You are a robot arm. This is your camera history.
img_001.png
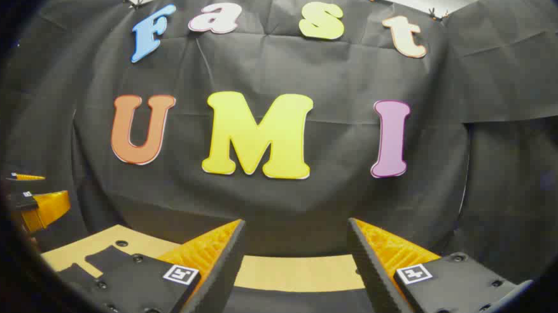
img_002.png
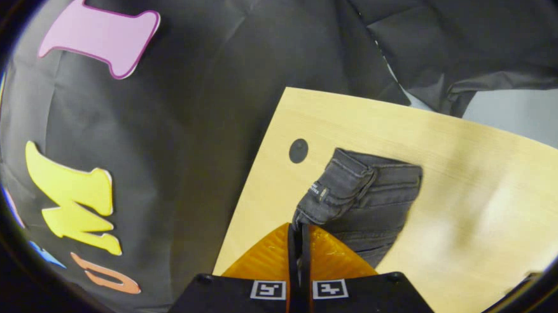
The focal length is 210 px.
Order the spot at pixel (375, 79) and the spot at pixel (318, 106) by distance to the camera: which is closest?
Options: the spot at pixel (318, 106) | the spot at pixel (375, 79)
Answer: the spot at pixel (318, 106)
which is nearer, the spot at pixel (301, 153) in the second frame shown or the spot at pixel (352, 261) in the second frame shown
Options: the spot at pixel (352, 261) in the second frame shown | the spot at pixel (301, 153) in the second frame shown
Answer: the spot at pixel (352, 261) in the second frame shown
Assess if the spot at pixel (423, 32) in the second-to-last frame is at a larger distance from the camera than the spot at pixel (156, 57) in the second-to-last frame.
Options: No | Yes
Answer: Yes
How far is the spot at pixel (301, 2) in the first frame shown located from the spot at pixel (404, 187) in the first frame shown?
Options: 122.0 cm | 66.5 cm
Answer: 122.0 cm
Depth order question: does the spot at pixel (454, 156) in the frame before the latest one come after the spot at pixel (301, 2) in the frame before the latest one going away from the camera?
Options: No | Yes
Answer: No
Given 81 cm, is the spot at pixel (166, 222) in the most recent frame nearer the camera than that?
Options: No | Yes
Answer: Yes
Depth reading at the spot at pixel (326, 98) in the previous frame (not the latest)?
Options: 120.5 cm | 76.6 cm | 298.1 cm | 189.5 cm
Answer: 76.6 cm
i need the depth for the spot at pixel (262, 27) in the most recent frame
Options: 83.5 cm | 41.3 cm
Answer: 41.3 cm
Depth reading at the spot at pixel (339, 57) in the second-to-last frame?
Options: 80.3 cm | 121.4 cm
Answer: 80.3 cm
